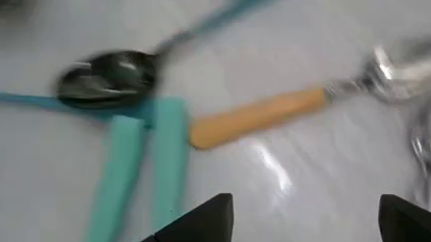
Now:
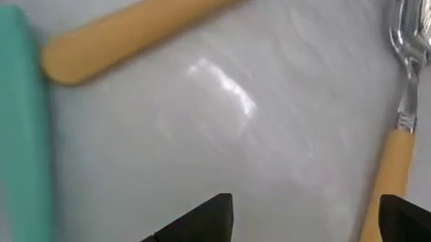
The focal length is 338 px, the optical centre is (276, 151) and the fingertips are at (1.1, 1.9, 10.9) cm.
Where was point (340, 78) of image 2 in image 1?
[374, 170]
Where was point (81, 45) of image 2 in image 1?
[212, 126]
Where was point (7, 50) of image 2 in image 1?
[172, 123]
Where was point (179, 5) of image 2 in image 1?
[274, 109]
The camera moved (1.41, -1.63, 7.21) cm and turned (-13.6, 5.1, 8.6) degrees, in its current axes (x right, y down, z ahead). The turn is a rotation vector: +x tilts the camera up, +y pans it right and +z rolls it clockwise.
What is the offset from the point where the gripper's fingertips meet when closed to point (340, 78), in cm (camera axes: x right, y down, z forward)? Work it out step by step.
Match in image 1: (374, 170)
Lens distortion: small
With the camera's turn undone = (374, 170) rotated by (13.6, -5.1, -8.6) degrees = (339, 77)
Parallax in x = 339 - 340 = -1 px, too small to triangulate
Estimated depth ≈ 17.1 cm
Right of the camera = (x - centre x) × depth / focal length = (340 - 276) × 17.1 / 338 = 3.2 cm
Down from the camera = (y - centre y) × depth / focal length = (78 - 151) × 17.1 / 338 = -3.7 cm
From the fingertips = (right, down, depth) - fingertips = (3.2, -3.7, 17.1) - (1.1, 1.9, 10.9) = (2.1, -5.6, 6.2) cm
Between the fingers? no
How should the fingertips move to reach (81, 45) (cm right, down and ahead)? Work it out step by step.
Match in image 1: (212, 126)
Lens distortion: small
With the camera's turn undone = (212, 126) rotated by (13.6, -5.1, -8.6) degrees = (167, 54)
Parallax in x = 167 - 81 = 86 px
Pixels from centre = 167 - 276 = -109 px
Depth = (focal length × move right - pixels from centre × move ahead) / parallax = (338 × 1.41 - (-109) × 7.21) / 86 = (476.58 - (-785.89)) / 86 = 1262.47 / 86 = 14.7 cm
Right of the camera = (x - centre x) × depth / focal length = (81 - 276) × 14.7 / 338 = -8.5 cm
Down from the camera = (y - centre y) × depth / focal length = (45 - 151) × 14.7 / 338 = -4.6 cm
From the fingertips = (right, down, depth) - fingertips = (-8.5, -4.6, 14.7) - (1.1, 1.9, 10.9) = (-9.6, -6.5, 3.8) cm
Between the fingers? no
